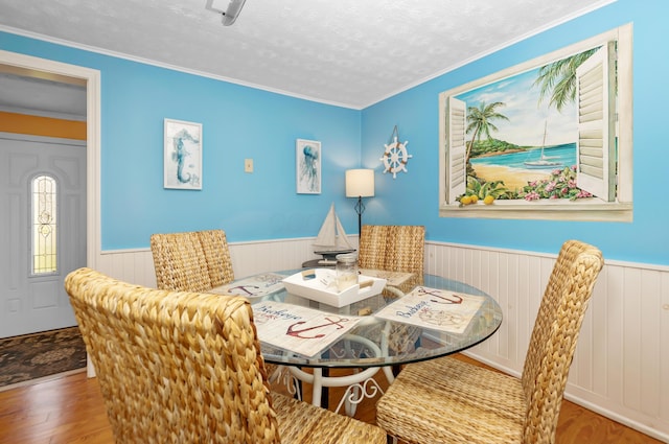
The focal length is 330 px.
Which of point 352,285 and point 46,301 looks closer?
point 352,285

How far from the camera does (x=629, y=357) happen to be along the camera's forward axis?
5.86 feet

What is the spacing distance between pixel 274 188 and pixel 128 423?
272 centimetres

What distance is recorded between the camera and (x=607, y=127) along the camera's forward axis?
186 cm

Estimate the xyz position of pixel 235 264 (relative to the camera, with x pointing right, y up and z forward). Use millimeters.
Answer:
(-886, -384, 2959)

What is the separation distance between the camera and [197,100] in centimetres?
281

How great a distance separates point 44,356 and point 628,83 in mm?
4497

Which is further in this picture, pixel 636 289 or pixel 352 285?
pixel 636 289

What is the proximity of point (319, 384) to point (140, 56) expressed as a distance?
2.67m

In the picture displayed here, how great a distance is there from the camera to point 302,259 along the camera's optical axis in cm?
339

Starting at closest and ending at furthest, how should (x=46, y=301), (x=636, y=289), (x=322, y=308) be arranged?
(x=322, y=308)
(x=636, y=289)
(x=46, y=301)

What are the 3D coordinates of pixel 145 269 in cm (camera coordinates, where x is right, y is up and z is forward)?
(-148, -37, 260)

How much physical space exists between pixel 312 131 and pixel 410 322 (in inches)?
105

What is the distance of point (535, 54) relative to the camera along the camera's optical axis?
219 centimetres

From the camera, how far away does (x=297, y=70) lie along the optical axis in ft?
9.13

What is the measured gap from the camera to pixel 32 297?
3312 mm

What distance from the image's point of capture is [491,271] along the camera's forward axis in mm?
2453

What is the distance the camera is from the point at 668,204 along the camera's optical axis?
167 cm

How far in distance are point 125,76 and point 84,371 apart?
2.23 m

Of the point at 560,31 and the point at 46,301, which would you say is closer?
the point at 560,31

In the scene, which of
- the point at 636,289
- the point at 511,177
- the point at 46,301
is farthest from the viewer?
the point at 46,301

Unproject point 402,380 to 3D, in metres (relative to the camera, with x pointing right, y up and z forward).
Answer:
(0.27, -0.63, 1.31)

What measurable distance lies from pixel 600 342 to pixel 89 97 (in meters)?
3.68
